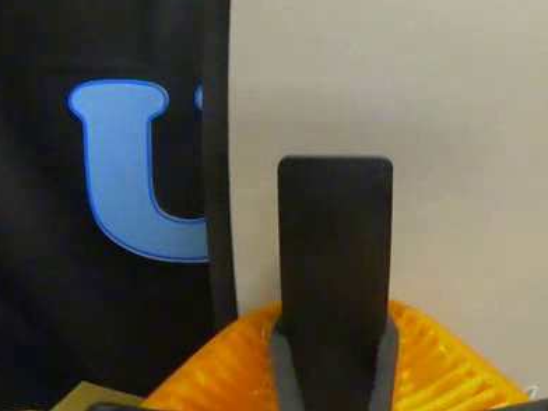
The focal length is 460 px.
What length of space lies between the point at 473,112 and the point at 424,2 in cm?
5.8

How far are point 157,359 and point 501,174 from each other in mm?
679

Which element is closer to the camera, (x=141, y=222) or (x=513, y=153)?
(x=513, y=153)

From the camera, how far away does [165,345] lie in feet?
2.293

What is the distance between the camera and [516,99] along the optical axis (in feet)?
0.550

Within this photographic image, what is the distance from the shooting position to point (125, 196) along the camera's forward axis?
64.8 centimetres

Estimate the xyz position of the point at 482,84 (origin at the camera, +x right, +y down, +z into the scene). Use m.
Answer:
(0.086, -0.055, 0.169)

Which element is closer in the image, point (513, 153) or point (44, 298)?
point (513, 153)

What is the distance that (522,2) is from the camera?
15.6 centimetres

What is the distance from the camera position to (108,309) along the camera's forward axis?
692 mm

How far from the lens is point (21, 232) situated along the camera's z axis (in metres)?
0.665

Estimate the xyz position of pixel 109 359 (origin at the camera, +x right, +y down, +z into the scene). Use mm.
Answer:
(-283, 316, 715)

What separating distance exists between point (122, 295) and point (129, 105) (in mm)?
331

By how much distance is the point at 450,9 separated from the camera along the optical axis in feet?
0.537

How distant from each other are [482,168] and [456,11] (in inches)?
3.06

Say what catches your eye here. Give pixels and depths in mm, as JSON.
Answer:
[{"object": "shoe cabinet door", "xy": [495, 4], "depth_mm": 159}]

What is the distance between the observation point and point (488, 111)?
0.171m
